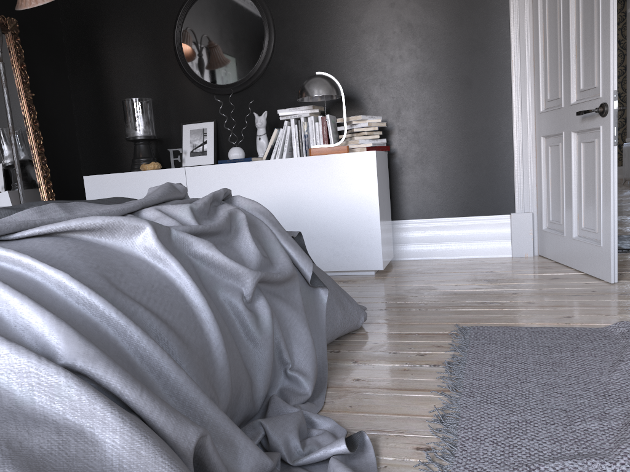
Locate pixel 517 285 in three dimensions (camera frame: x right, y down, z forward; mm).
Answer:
(1220, 233, 3293)

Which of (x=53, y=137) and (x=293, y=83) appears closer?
(x=293, y=83)

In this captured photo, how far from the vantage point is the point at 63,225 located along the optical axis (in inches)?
57.3

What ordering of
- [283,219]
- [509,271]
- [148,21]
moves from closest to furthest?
1. [509,271]
2. [283,219]
3. [148,21]

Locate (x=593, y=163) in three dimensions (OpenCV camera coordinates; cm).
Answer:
(167, -50, 327)

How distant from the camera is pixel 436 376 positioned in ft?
6.58

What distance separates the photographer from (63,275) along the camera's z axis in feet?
3.87

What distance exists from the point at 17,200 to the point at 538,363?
12.9 ft

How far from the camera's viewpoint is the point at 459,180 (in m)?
4.26

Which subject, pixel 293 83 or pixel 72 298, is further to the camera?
pixel 293 83

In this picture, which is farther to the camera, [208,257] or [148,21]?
[148,21]

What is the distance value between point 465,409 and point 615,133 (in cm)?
209

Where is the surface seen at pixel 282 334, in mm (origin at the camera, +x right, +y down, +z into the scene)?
(-113, 301, 1867)

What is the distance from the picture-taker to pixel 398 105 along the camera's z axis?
14.1 feet

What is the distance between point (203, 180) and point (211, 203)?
6.45 ft

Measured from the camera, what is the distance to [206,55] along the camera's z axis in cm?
464

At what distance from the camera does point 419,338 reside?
8.04 ft

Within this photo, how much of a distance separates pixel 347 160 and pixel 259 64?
1.32 meters

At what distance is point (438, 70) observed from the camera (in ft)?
13.7

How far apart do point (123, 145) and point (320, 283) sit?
3464 mm

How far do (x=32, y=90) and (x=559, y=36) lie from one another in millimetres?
4147

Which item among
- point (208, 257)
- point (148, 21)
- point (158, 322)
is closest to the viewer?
point (158, 322)

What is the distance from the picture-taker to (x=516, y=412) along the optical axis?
166 centimetres
